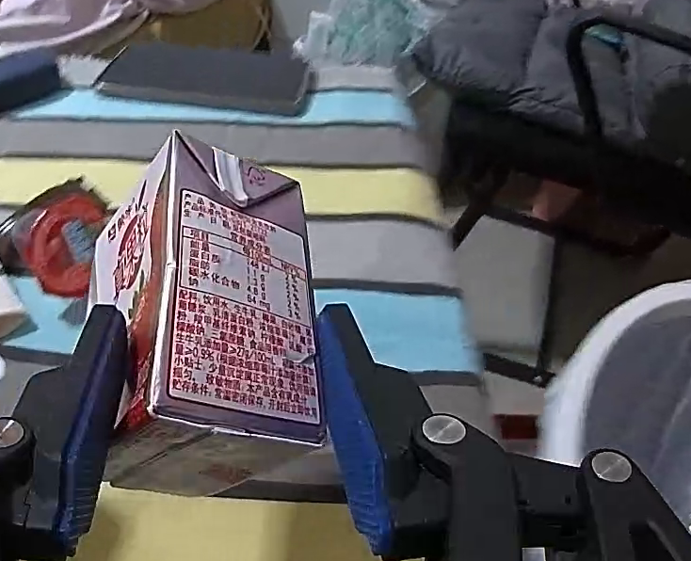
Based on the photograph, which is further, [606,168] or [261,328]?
[606,168]

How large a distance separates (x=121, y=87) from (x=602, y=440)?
39.7cm

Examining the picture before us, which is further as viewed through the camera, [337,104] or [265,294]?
[337,104]

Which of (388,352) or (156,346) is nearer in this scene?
(156,346)

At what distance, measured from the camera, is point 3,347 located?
22.2 centimetres

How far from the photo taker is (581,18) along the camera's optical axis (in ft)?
1.532

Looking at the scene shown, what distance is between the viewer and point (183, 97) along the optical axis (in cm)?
38.3

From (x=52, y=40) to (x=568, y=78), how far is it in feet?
2.170

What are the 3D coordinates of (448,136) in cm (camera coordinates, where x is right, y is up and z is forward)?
(12.2, 16.0, 64.8)

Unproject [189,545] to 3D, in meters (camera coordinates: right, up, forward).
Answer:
(-0.047, -0.092, 0.178)

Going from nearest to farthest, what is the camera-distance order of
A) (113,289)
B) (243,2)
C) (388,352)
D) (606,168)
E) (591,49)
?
(113,289)
(388,352)
(606,168)
(591,49)
(243,2)

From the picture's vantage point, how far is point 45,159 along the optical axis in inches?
12.74

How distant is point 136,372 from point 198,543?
0.110m

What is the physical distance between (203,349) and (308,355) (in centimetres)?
2.3

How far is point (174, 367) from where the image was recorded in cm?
9.5

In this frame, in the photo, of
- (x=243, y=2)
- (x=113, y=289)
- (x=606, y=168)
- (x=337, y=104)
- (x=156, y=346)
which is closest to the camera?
(x=156, y=346)

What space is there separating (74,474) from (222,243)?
58 millimetres

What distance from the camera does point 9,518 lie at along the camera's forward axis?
6.2 centimetres

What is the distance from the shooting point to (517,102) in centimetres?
60.4

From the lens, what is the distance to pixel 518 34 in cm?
67.6

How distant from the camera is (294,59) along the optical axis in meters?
0.426

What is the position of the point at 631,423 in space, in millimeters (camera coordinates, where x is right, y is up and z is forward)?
(170, -88, 305)

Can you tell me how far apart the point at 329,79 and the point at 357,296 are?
0.226 m
